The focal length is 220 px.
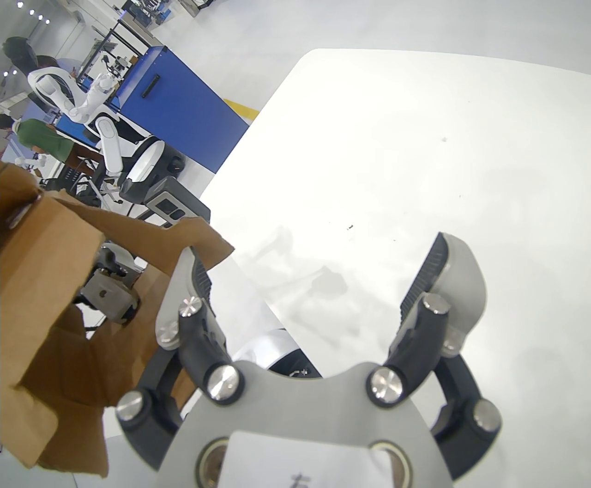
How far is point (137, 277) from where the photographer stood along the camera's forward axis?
0.16 meters

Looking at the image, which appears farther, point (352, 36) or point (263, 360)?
point (352, 36)

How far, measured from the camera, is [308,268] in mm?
398

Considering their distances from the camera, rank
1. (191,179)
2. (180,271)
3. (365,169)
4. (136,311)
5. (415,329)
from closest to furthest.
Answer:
(415,329), (180,271), (136,311), (365,169), (191,179)

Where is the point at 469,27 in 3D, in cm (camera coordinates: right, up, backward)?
(95.7, 116.8, -118.4)

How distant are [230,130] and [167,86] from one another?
41.3 centimetres

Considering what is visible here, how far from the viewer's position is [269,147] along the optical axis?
0.58 metres

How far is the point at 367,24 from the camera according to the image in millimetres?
1638

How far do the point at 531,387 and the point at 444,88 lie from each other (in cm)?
45.4

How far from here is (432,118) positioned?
14.94 inches

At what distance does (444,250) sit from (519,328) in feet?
0.86

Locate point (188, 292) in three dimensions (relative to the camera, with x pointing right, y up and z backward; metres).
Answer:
(-0.048, -0.025, -0.093)

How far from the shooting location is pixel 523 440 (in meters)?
0.20

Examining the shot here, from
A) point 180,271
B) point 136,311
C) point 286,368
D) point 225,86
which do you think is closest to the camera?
point 180,271

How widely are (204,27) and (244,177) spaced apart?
5182 mm

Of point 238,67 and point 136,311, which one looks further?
point 238,67

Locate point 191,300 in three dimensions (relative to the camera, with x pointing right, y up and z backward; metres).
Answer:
(-0.044, -0.027, -0.088)

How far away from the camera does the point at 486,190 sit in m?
0.30

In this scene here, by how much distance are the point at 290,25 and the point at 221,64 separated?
3.602 feet

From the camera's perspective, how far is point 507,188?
0.955 ft

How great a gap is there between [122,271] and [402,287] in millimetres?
322

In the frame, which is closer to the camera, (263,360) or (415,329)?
(415,329)

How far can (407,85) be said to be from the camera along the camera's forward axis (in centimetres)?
42.8
